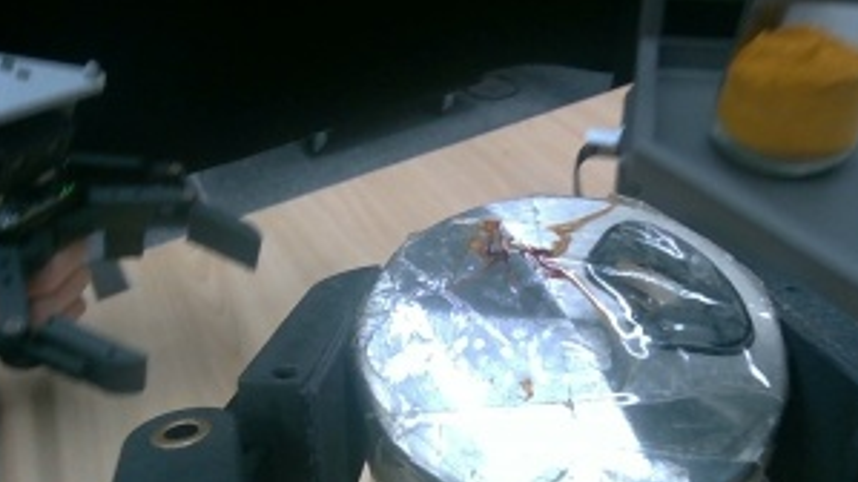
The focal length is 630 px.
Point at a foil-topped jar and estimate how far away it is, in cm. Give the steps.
Pixel: (566, 357)
Edges: (363, 404), (781, 404)
Apparent size = 781 - 363 = 418 px
Actual size ~ 4.9 cm
Distance from the camera = focal length * actual size / apparent size = 630 * 4.9 / 418 = 7.4 cm
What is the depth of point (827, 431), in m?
0.07
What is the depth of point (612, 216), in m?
0.09
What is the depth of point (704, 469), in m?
0.07
